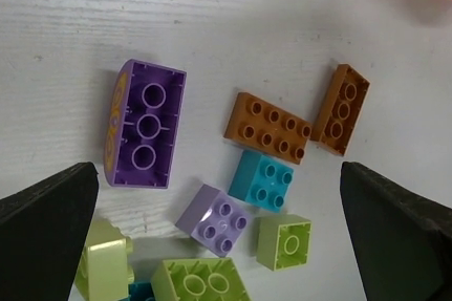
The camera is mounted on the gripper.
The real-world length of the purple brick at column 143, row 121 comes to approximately 0.063 m.
